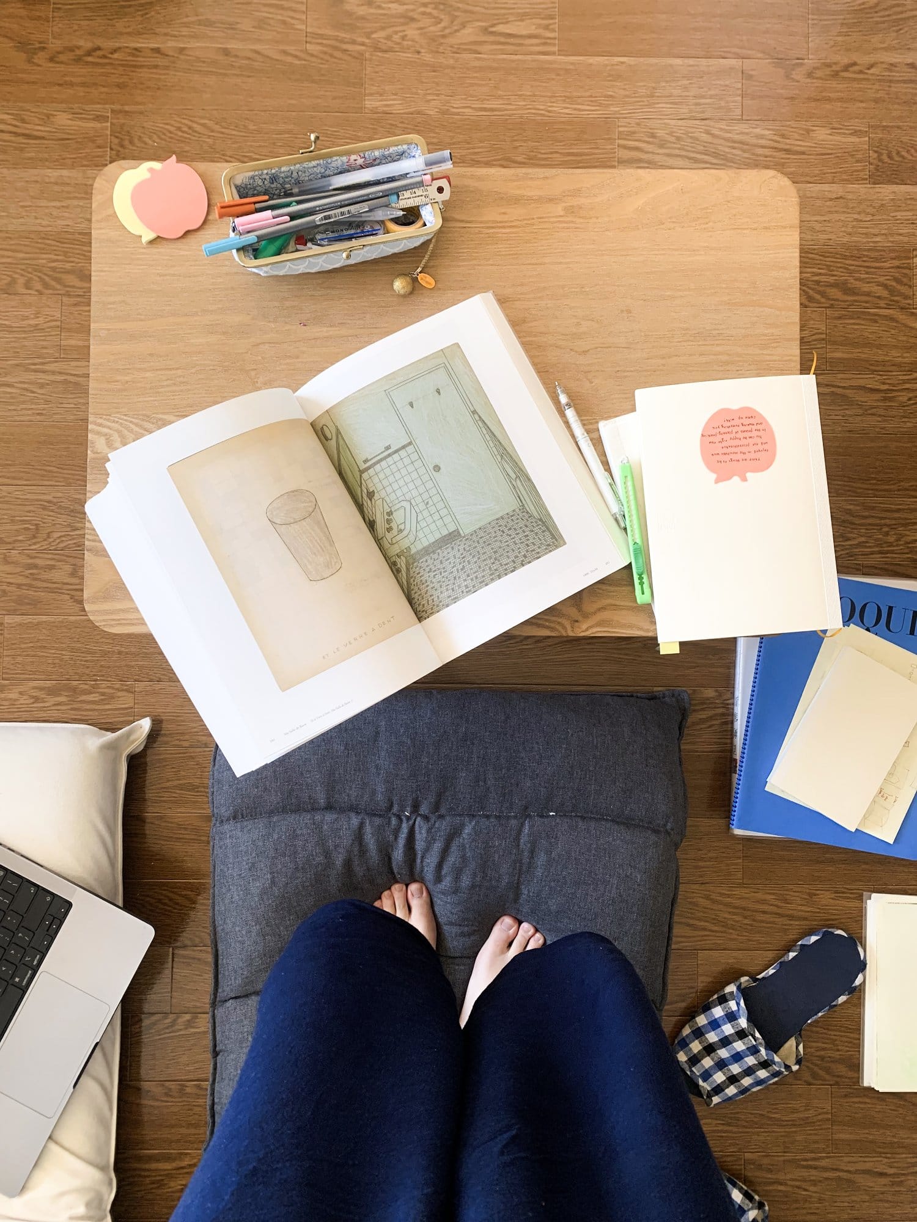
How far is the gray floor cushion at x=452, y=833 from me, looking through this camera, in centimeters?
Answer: 123.5 centimeters
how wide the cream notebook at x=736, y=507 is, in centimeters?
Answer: 14.6 centimeters
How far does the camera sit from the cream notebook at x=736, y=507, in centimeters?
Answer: 98.0 centimeters
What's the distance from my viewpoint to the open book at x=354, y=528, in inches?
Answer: 38.7 inches
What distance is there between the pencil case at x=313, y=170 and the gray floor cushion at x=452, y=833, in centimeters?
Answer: 64.7 centimeters
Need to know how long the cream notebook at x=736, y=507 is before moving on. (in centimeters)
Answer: 20.5 centimeters
